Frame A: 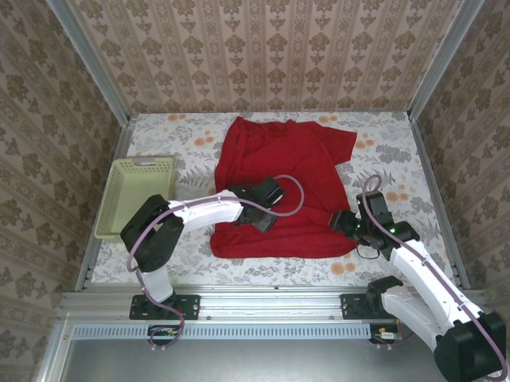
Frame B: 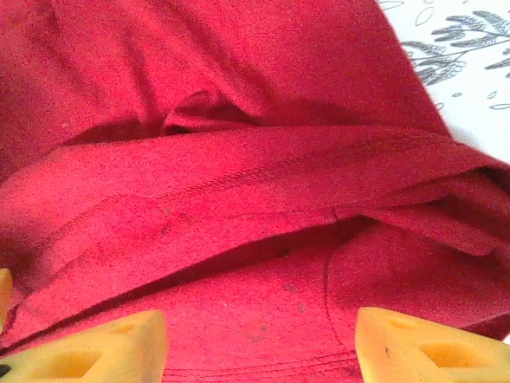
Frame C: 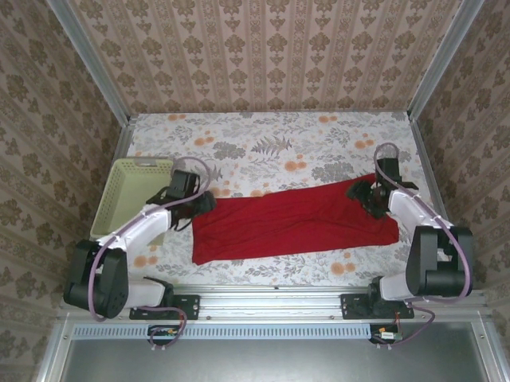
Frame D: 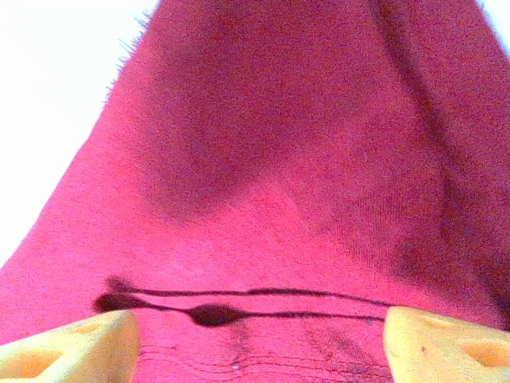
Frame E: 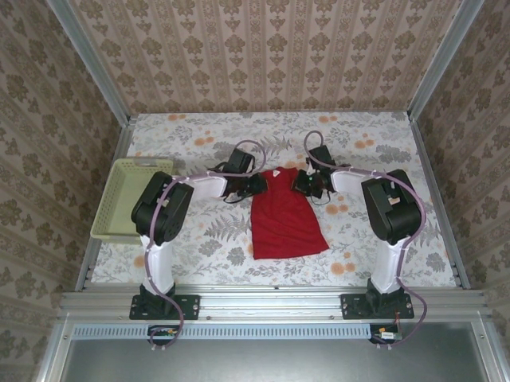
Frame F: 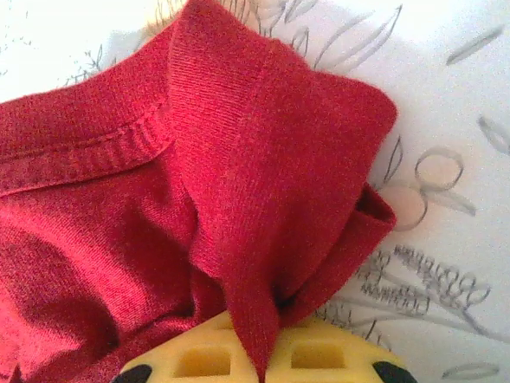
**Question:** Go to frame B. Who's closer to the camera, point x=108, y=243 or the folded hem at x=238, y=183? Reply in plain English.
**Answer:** Pretty sure it's the folded hem at x=238, y=183.

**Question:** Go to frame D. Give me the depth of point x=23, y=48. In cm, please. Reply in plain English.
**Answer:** I'd estimate 17.3 centimeters.

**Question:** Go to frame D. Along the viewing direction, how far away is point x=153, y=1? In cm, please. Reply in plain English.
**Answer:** The camera is 14.3 centimeters from point x=153, y=1.

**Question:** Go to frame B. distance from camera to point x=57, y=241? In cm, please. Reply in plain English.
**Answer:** 21.6 centimeters from the camera.

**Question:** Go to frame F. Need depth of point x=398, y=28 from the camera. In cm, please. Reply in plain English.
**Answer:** Roughly 6.8 centimeters.

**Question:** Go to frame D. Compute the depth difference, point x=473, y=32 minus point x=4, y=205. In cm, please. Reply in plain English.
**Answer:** Close to -9.8 centimeters.

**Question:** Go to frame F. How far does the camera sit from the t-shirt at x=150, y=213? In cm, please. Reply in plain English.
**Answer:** I'd estimate 8.9 centimeters.

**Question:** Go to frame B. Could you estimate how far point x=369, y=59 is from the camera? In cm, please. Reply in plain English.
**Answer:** 15.3 centimeters, roughly.

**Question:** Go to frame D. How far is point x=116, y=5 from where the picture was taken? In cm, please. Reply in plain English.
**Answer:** About 14.9 centimeters from the camera.

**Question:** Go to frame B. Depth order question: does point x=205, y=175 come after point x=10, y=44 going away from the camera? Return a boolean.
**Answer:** False

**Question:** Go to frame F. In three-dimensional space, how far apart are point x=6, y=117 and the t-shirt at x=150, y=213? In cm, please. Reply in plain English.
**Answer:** Approximately 4.4 centimeters.

